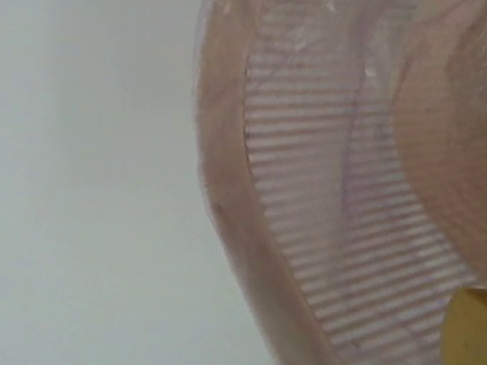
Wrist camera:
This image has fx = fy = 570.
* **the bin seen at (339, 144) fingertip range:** 7.1 in
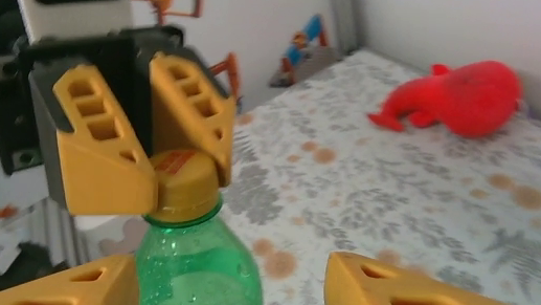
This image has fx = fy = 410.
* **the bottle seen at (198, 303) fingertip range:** 2.8 in
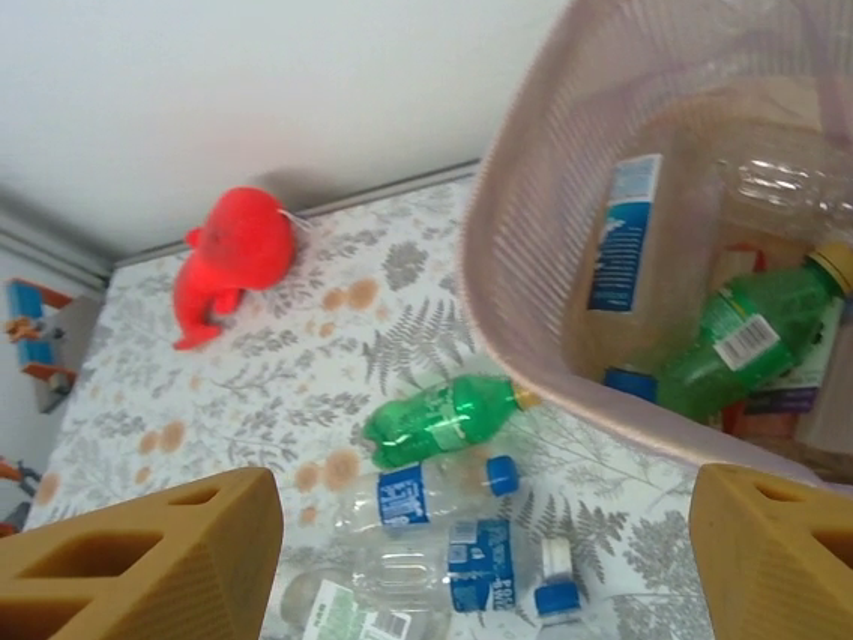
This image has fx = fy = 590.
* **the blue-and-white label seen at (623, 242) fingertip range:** 9.7 in
